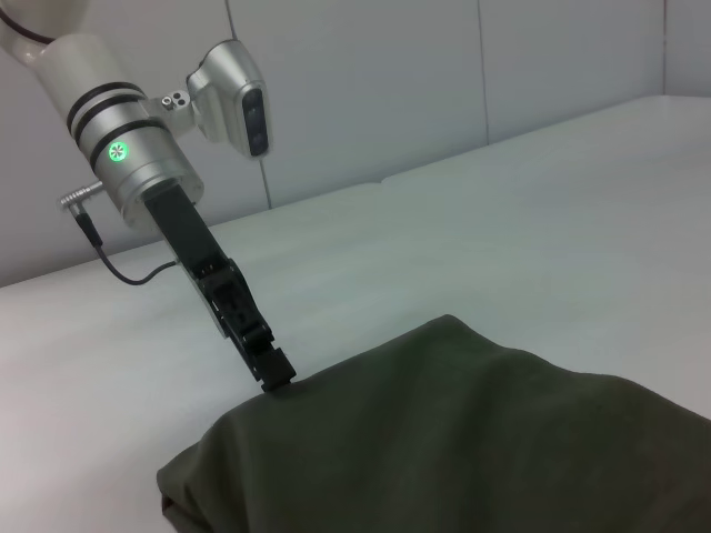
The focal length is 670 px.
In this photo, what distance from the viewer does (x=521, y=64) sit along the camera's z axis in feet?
3.602

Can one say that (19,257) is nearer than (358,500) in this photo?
No

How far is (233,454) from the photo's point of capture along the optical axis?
15.94 inches

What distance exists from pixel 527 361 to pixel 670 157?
0.541 metres

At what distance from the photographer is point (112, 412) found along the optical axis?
48.9 cm

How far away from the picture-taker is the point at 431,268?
0.643m

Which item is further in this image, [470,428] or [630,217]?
[630,217]

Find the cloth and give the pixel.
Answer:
(466, 432)

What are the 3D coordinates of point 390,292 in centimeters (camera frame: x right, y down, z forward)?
(2.5, 2.1, 60.4)

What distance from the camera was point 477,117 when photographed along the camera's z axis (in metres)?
1.086

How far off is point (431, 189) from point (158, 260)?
364mm

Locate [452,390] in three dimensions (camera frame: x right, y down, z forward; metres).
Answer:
(0.058, 0.078, 0.435)

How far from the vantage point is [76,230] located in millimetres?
851

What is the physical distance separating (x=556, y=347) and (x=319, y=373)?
0.167 metres

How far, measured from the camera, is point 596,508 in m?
0.322

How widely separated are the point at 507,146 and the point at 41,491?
0.842m

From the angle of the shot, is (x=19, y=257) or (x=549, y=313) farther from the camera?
(x=19, y=257)

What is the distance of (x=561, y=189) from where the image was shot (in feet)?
2.650
